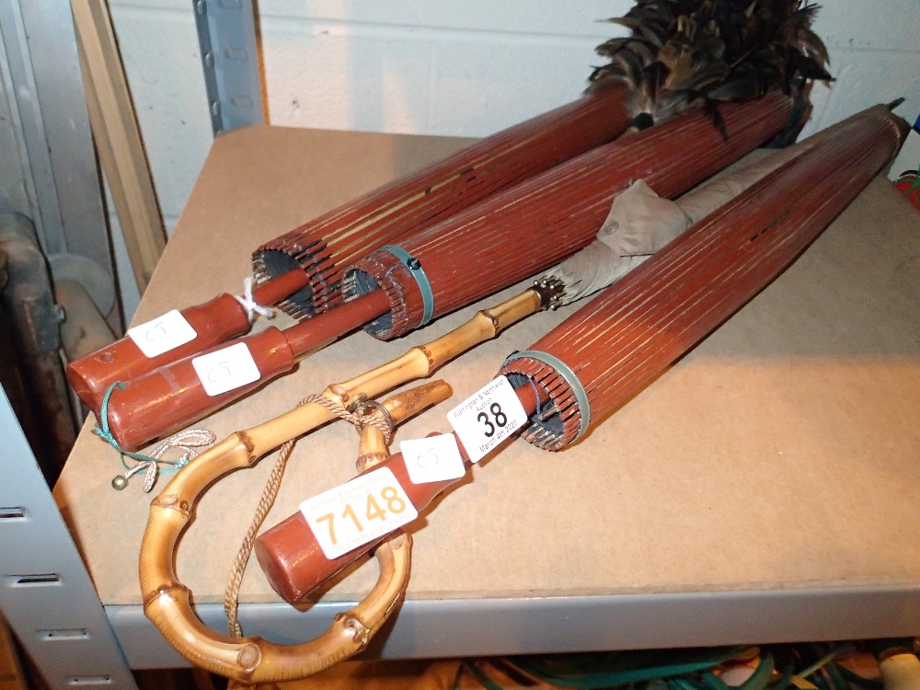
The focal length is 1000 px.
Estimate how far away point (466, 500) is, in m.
0.633
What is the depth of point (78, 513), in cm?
60.4
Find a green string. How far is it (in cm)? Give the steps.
Location: (119, 448)
Edges: (99, 408), (164, 474)
Apparent span = √((164 - 99)² + (474 - 408)²) = 93 px
Actual span ≈ 5.6 cm
Depth = focal length · actual span / apparent span = 1000 · 5.6 / 93 = 60.2 cm
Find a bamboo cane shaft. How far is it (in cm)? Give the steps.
Location: (398, 370)
Edges: (252, 442), (539, 298)
Apparent span = √((539 - 252)² + (442 - 298)²) = 321 px
Actual span ≈ 21.3 cm
Depth = focal length · actual span / apparent span = 1000 · 21.3 / 321 = 66.4 cm
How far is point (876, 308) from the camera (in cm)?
80.5
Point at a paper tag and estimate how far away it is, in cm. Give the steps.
Location: (358, 511)
Edges: (311, 529), (405, 494)
Apparent span = √((405 - 311)² + (529 - 494)²) = 100 px
Actual span ≈ 5.5 cm
Depth = focal length · actual span / apparent span = 1000 · 5.5 / 100 = 55.0 cm
